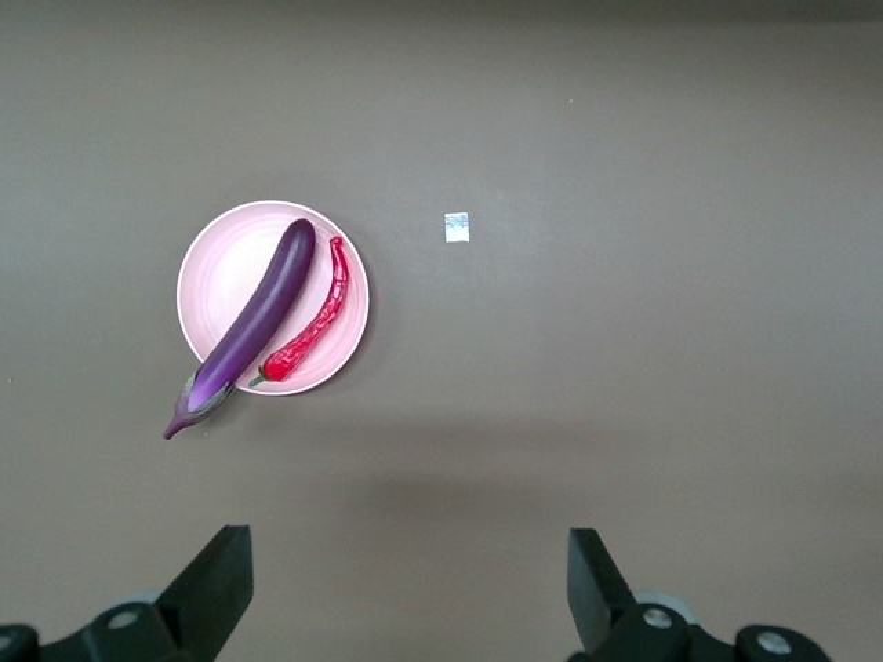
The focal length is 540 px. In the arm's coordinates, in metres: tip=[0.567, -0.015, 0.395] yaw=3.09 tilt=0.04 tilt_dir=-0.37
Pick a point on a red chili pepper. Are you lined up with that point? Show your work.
Red chili pepper: at (280, 364)
Going straight down, the gripper lands at: (450, 366)
Gap right in the image ≈ -0.172 m
Gap up in the image ≈ 0.008 m
Image right, in the arm's axes = (cos(yaw), sin(yaw)) = (cos(3.09), sin(3.09)) = (-0.999, 0.052)
Image up, in the arm's axes = (-sin(yaw), cos(yaw)) = (-0.052, -0.999)
Move = gap right * image right + gap up * image up = -0.172 * (-0.999, 0.052) + 0.008 * (-0.052, -0.999) = (0.171, -0.017) m
Goal = tip + move = (0.567, -0.015) + (0.171, -0.017) = (0.738, -0.032) m
Length of the move = sqrt(0.171^2 + (-0.017)^2) = 0.172 m
Lined up (within 0.02 m)? 0.172 >= 0.02, so no
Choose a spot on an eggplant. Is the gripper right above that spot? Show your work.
Eggplant: at (210, 385)
Going straight down, the gripper lands at: (450, 366)
Gap right in the image ≈ -0.230 m
Gap up in the image ≈ -0.008 m
Image right, in the arm's axes = (cos(yaw), sin(yaw)) = (cos(3.09), sin(3.09)) = (-0.999, 0.052)
Image up, in the arm's axes = (-sin(yaw), cos(yaw)) = (-0.052, -0.999)
Move = gap right * image right + gap up * image up = -0.230 * (-0.999, 0.052) + (-0.008) * (-0.052, -0.999) = (0.230, -0.004) m
Goal = tip + move = (0.567, -0.015) + (0.230, -0.004) = (0.797, -0.019) m
Length of the move = sqrt(0.230^2 + (-0.004)^2) = 0.230 m
Lined up (within 0.02 m)? 0.230 >= 0.02, so no
